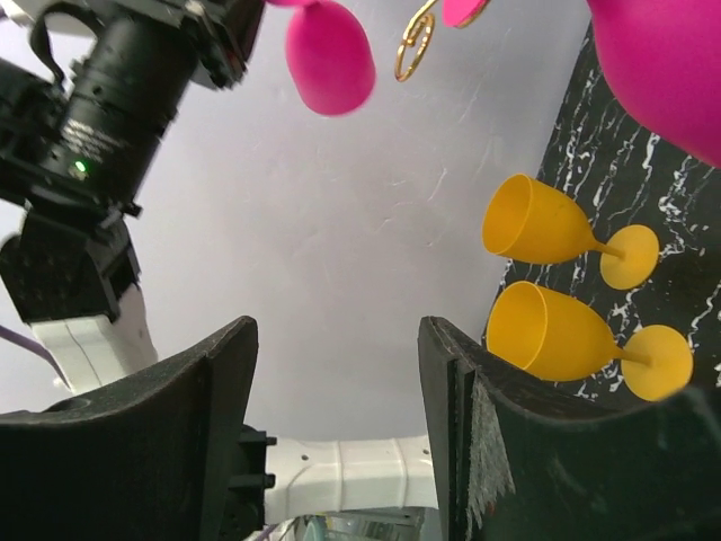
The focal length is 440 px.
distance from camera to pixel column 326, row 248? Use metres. It's 0.688 m away.
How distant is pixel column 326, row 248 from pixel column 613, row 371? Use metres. It's about 0.416 m.
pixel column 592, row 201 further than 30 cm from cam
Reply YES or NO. YES.
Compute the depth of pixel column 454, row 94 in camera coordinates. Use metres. Somewhere near 0.678 m.
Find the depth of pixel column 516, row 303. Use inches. 16.3 in.
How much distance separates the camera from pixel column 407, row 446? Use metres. 0.436 m or so.
